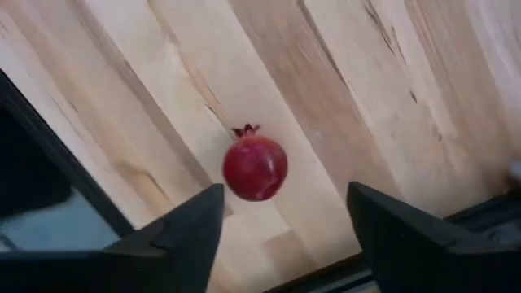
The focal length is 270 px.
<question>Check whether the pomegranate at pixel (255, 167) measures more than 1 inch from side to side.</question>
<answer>Yes.</answer>
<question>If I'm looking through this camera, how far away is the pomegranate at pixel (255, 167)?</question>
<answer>7.0 inches.</answer>
